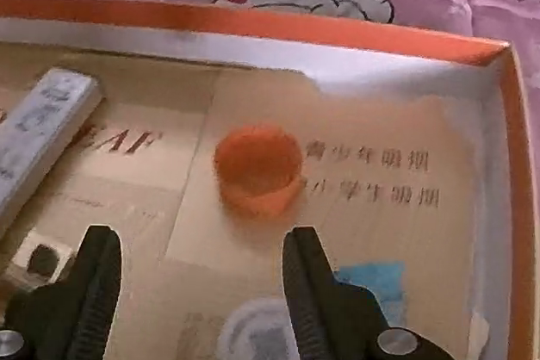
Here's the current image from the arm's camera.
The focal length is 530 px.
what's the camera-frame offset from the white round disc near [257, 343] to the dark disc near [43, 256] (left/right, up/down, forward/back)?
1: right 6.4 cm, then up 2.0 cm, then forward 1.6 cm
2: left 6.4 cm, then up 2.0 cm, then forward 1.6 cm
2: left 6.4 cm, then up 2.0 cm, then forward 1.6 cm
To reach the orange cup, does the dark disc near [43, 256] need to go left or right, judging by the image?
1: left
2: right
2: right
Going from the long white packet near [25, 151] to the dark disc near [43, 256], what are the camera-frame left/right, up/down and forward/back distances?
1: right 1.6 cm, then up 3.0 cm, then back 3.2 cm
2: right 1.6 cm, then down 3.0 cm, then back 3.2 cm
2: right 1.6 cm, then down 3.0 cm, then back 3.2 cm
